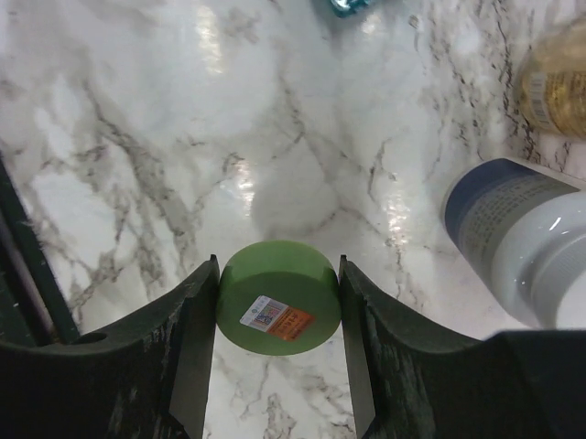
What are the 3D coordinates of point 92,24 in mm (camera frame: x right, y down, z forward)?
(-92, -90, 161)

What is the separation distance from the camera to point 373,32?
0.496ft

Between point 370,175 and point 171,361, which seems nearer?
point 171,361

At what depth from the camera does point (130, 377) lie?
0.059 metres

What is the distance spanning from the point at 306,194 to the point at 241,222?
0.038 metres

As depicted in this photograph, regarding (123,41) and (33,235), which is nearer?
(123,41)

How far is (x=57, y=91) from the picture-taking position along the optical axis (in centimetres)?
17.4

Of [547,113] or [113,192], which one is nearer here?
[547,113]

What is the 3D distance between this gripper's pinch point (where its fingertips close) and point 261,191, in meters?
0.048

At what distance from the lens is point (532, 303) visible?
0.340ft

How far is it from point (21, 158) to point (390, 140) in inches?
7.48

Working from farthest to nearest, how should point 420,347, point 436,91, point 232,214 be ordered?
point 232,214 > point 436,91 > point 420,347

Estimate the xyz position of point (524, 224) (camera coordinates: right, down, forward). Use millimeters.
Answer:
(70, 1, 109)

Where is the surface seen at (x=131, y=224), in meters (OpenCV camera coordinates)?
(-0.089, 0.002, 0.195)

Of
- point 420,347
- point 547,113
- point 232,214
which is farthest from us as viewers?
point 232,214

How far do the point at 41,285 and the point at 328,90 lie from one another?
20.7 centimetres

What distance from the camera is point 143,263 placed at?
203 mm

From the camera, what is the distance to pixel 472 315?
0.634 feet

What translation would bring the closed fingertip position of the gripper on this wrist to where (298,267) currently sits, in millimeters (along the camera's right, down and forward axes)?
(7, -4, -25)

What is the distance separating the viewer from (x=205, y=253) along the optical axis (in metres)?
0.196

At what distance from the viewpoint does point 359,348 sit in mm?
94

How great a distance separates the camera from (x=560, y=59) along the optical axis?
0.408ft

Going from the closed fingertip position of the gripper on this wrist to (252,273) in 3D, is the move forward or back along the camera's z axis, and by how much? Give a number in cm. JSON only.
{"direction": "back", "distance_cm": 2.7}

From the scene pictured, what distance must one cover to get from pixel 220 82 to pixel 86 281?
0.141 metres

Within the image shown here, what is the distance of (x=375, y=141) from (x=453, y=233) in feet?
0.178

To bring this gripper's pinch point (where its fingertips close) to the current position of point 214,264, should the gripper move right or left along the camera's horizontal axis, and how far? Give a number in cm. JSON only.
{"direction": "left", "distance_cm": 2.6}

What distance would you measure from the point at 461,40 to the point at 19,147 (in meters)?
0.220
